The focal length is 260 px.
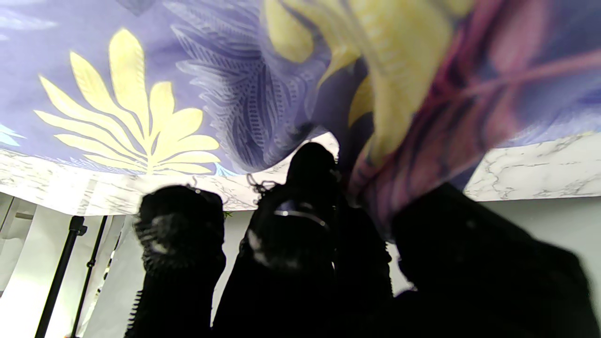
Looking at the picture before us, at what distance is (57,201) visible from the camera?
1.628 ft

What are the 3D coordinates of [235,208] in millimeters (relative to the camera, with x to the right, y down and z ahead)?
(-118, 73, 512)

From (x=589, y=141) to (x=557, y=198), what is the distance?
0.810ft

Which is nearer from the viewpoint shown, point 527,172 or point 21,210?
point 527,172

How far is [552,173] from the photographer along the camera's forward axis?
0.361 metres

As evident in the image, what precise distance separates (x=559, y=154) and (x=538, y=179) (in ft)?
0.266

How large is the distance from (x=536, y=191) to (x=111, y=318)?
846mm

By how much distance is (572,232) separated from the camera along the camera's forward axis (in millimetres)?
432

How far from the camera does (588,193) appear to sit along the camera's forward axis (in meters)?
0.423

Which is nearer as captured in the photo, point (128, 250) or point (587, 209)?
point (587, 209)

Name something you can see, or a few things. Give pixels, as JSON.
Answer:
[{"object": "pillowcase", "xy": [390, 117]}]

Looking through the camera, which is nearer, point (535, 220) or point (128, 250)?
point (535, 220)

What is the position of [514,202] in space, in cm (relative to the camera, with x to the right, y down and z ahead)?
(40.8, 5.8, 47.2)

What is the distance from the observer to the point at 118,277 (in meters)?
0.589

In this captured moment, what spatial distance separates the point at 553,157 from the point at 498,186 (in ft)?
0.306

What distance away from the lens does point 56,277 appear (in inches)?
22.94

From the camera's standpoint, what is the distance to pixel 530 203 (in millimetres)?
467

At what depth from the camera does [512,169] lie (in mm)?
351
